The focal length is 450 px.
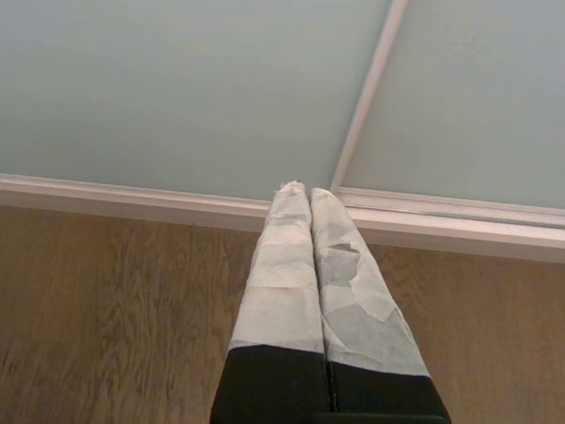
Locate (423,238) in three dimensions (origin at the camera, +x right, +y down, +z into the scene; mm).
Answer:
(234, 45, 750)

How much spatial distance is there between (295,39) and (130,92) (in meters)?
0.201

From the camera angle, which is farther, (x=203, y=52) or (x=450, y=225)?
(x=450, y=225)

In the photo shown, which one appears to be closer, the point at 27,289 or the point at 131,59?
the point at 131,59

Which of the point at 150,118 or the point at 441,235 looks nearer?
the point at 150,118

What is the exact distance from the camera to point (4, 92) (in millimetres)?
517

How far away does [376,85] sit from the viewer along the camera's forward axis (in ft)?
1.682

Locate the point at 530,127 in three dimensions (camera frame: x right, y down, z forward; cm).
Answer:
(29.5, -10.1, 54.2)

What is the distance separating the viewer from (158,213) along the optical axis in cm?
73.4

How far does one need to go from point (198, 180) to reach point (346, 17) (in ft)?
1.126

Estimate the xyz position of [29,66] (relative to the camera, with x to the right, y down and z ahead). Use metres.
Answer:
(-0.278, -0.160, 0.478)

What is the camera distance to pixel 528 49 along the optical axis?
0.450m

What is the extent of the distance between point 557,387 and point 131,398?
0.645m

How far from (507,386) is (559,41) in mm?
502

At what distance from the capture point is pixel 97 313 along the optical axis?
675 millimetres

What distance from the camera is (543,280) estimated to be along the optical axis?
30.31 inches

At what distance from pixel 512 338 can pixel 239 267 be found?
0.454m

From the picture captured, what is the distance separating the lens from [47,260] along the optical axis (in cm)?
70.6

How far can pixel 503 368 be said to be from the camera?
695mm

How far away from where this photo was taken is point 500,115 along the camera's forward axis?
531 mm

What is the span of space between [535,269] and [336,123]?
484 mm
